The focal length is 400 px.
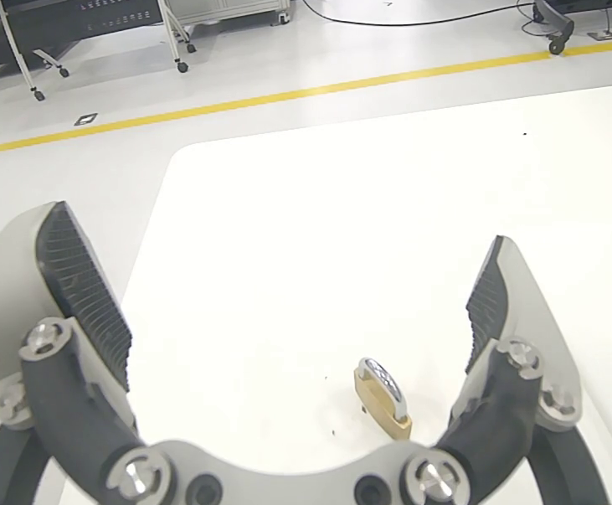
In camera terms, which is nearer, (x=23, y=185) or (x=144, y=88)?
(x=23, y=185)

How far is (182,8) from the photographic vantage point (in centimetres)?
270.4

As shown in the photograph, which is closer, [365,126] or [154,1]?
[365,126]

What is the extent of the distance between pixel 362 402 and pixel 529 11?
2.897 meters

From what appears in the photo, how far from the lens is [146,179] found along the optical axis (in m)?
1.793

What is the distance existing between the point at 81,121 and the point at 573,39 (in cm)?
282.1

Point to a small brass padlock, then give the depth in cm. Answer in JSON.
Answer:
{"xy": [383, 399], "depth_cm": 24.8}

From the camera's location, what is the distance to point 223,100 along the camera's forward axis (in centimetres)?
216.7

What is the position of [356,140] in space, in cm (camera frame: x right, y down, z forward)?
(5.9, -13.2, 46.4)

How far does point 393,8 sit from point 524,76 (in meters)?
1.269

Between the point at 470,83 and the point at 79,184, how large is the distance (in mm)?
1958

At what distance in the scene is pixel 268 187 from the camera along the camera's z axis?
434 mm

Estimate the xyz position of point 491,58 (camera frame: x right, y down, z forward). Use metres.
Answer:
(0.970, -1.012, 2.012)

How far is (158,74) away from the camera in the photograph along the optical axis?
2540 millimetres

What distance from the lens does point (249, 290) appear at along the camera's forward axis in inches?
13.87

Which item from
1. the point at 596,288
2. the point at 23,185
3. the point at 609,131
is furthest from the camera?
the point at 23,185

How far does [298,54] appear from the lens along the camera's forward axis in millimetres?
2403

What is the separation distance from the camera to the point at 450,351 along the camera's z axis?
0.294 metres
